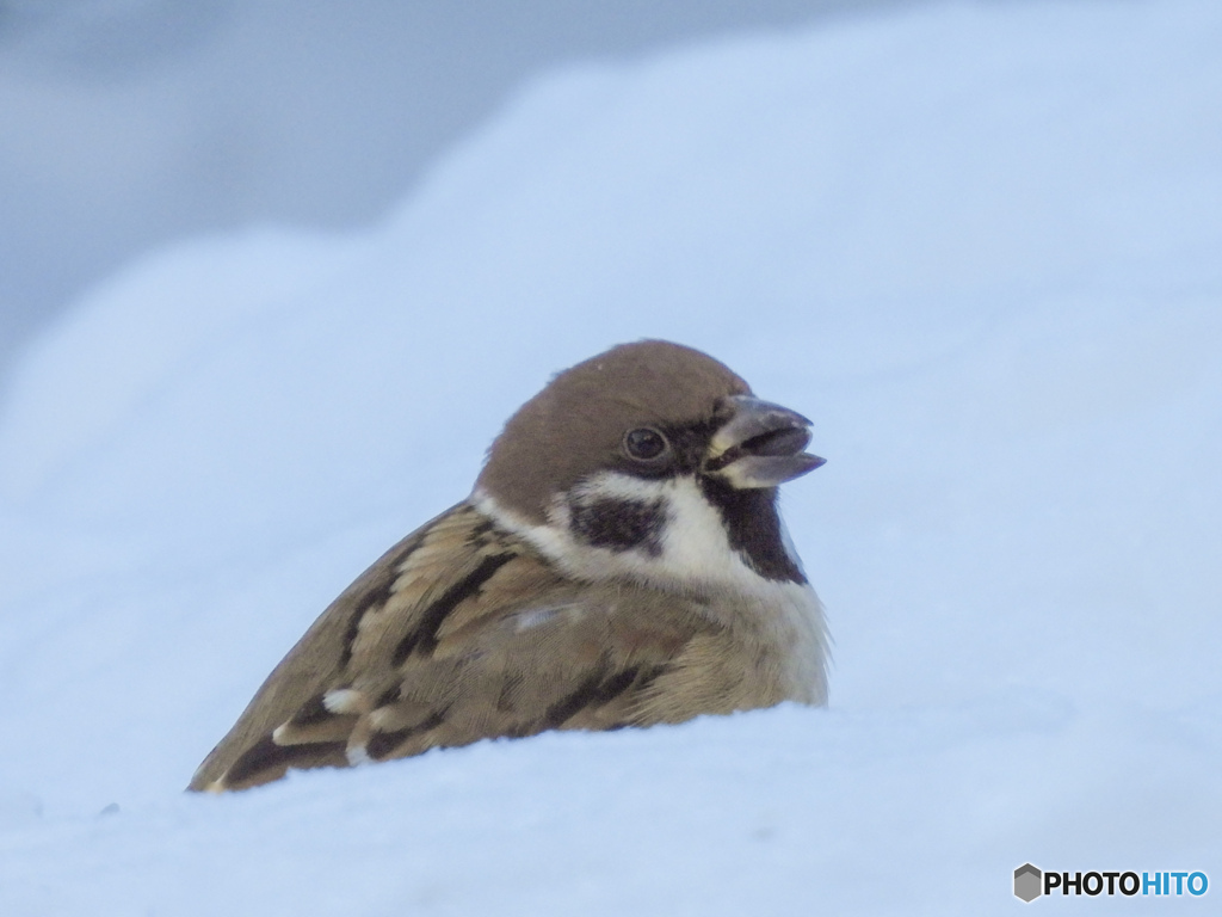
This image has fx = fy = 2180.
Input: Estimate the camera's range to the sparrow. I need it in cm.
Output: Roughly 22.9 centimetres.
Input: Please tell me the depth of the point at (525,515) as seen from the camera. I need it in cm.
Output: Roughly 23.9 centimetres.
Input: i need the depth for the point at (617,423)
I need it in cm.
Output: Roughly 23.3 centimetres.
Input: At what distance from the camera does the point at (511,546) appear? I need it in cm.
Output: Roughly 23.7 centimetres.
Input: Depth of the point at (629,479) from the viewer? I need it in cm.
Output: Roughly 23.3 centimetres.
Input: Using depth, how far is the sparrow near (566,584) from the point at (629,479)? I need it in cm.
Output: Roughly 1.3 centimetres.
